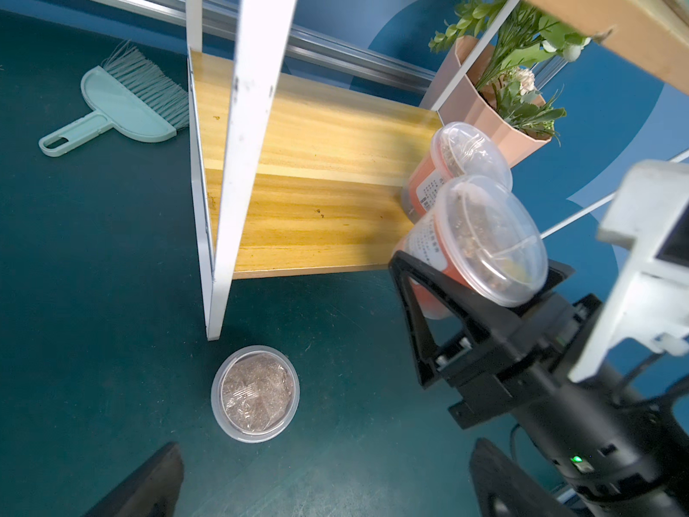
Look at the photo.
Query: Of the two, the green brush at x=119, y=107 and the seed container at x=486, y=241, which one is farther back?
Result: the green brush
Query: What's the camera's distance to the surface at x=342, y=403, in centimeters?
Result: 33.6 cm
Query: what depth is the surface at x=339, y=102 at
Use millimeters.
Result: 310 mm
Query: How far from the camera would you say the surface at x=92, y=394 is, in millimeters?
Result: 240 mm
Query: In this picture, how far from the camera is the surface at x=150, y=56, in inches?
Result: 16.5 in
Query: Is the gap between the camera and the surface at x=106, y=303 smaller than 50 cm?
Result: yes
